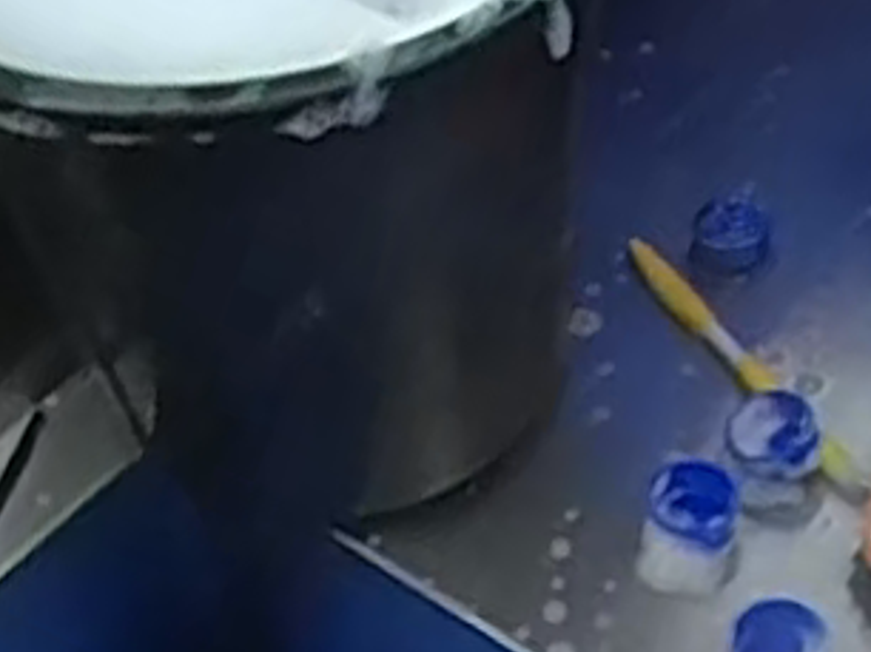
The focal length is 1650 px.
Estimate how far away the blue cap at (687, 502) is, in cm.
71.7
